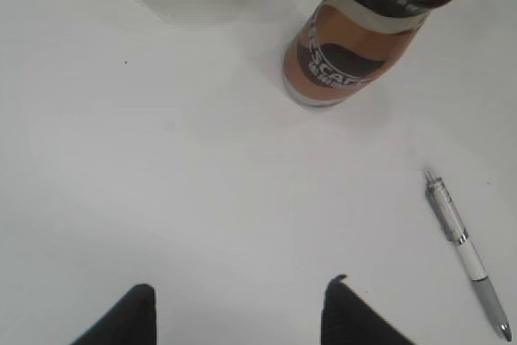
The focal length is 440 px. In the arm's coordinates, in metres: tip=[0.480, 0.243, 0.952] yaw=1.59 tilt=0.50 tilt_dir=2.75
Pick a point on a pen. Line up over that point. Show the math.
Pen: pixel (439, 196)
Spot straight below the gripper: (178, 266)
Gap right in the image ~ 0.197 m
Gap up in the image ~ 0.052 m
Image right, in the arm's axes = (cos(yaw), sin(yaw)) = (cos(1.59), sin(1.59)) = (-0.019, 1.000)
Image up, in the arm's axes = (-sin(yaw), cos(yaw)) = (-1.000, -0.019)
Move = gap right * image right + gap up * image up = 0.197 * (-0.019, 1.000) + 0.052 * (-1.000, -0.019) = (-0.056, 0.196) m
Goal = tip + move = (0.480, 0.243) + (-0.056, 0.196) = (0.424, 0.439) m
Distance to move = sqrt((-0.056)**2 + 0.196**2) = 0.204 m
Lined up before moving (within 0.02 m)? 0.204 >= 0.02, so no
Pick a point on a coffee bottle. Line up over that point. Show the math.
Coffee bottle: pixel (351, 40)
Spot straight below the gripper: (178, 266)
Gap right in the image ~ 0.084 m
Gap up in the image ~ 0.128 m
Image right, in the arm's axes = (cos(yaw), sin(yaw)) = (cos(1.59), sin(1.59)) = (-0.019, 1.000)
Image up, in the arm's axes = (-sin(yaw), cos(yaw)) = (-1.000, -0.019)
Move = gap right * image right + gap up * image up = 0.084 * (-0.019, 1.000) + 0.128 * (-1.000, -0.019) = (-0.130, 0.082) m
Goal = tip + move = (0.480, 0.243) + (-0.130, 0.082) = (0.350, 0.325) m
Distance to move = sqrt((-0.130)**2 + 0.082**2) = 0.154 m
Lined up before moving (within 0.02 m)? 0.154 >= 0.02, so no
